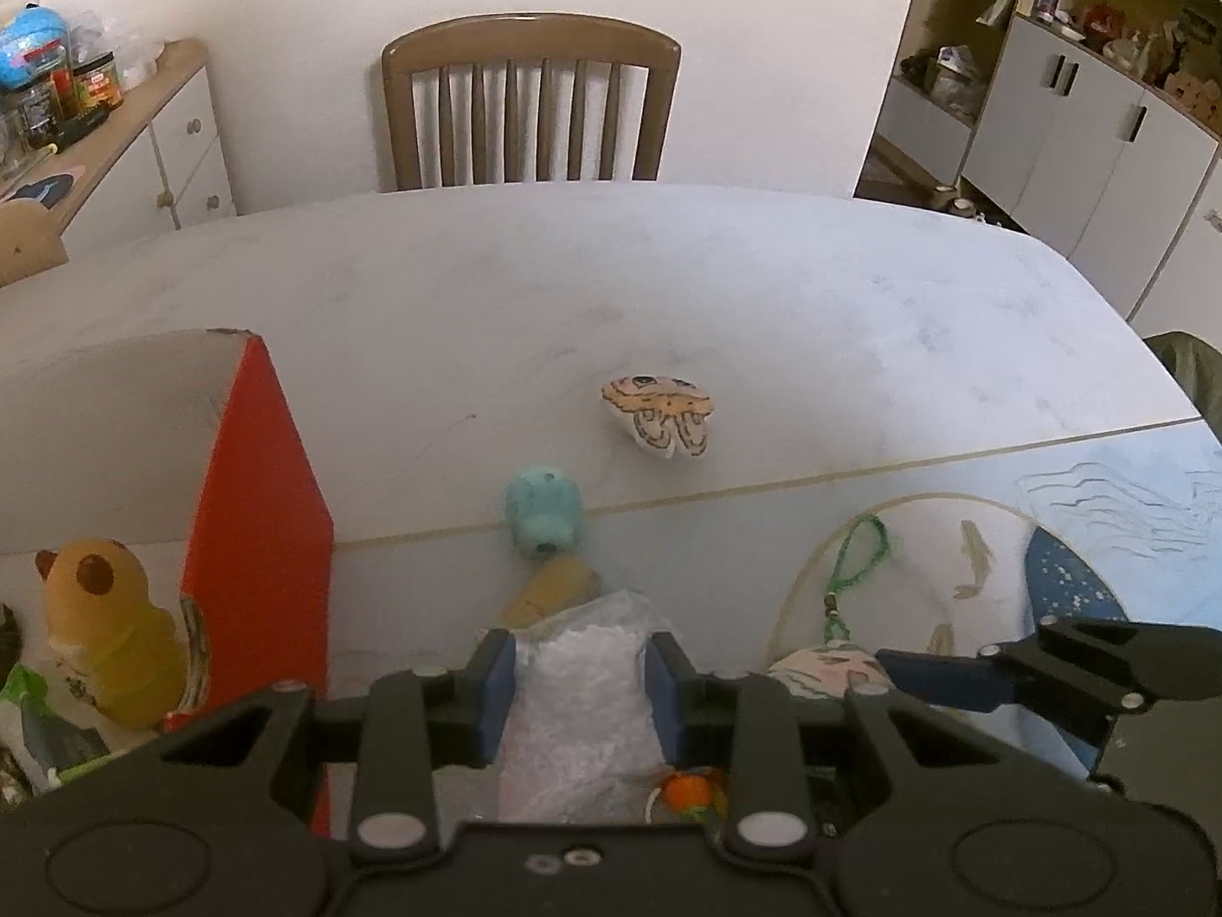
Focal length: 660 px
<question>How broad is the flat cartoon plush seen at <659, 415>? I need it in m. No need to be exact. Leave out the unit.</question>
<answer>0.04</answer>
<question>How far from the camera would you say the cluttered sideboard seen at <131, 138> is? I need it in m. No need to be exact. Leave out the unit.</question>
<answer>0.49</answer>
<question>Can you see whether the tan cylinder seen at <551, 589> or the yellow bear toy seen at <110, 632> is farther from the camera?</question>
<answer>tan cylinder</answer>
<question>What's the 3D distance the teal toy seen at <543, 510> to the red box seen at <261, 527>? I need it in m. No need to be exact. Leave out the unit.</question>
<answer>0.11</answer>
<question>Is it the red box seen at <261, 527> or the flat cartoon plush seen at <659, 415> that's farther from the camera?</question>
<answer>flat cartoon plush</answer>
